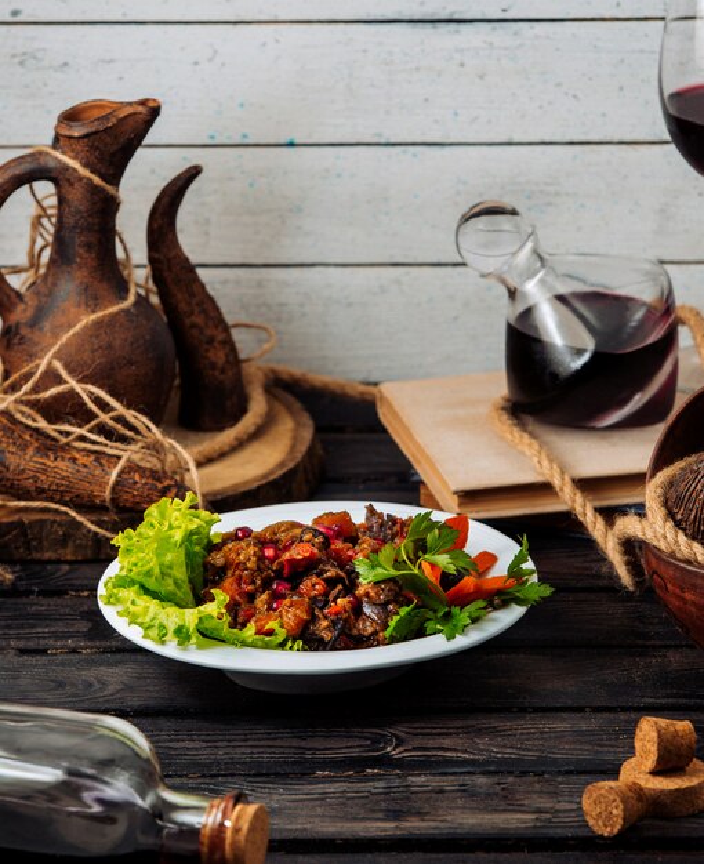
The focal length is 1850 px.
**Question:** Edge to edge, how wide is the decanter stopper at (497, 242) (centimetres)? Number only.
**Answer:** 5.2

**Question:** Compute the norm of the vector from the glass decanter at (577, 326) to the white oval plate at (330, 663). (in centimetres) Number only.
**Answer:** 40.0

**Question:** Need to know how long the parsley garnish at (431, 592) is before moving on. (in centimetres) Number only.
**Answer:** 11.4

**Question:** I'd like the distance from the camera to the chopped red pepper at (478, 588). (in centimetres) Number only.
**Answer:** 106.6

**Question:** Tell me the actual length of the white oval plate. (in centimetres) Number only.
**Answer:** 22.7

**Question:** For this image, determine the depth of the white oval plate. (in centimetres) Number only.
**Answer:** 101.3

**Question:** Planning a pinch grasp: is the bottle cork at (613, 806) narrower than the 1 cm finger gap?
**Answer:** No.

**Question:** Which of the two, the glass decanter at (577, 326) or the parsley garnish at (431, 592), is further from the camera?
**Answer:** glass decanter

